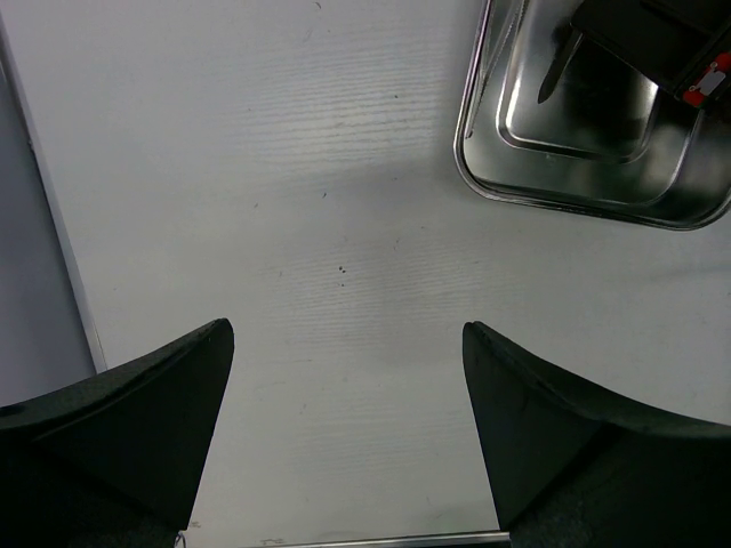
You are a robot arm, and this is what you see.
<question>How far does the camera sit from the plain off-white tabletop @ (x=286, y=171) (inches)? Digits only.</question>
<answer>11.3</answer>
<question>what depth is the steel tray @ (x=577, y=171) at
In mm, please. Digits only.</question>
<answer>279</answer>
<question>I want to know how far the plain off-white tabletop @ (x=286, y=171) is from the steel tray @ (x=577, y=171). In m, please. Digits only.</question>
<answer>0.184</answer>
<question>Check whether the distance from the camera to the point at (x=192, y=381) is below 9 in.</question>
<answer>Yes</answer>
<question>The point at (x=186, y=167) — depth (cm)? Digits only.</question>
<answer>28.8</answer>
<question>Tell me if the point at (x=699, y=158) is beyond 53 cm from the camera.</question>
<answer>No</answer>
